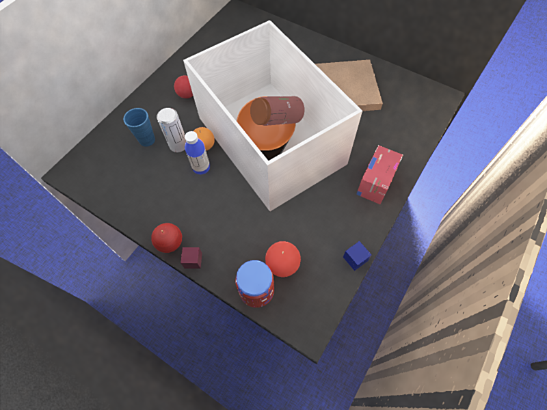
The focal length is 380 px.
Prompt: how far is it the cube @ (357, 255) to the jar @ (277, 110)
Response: 399 mm

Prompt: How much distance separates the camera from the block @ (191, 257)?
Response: 907 mm

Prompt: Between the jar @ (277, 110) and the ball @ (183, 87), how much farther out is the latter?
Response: 201 mm

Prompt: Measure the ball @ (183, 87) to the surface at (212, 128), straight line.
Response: 178 mm

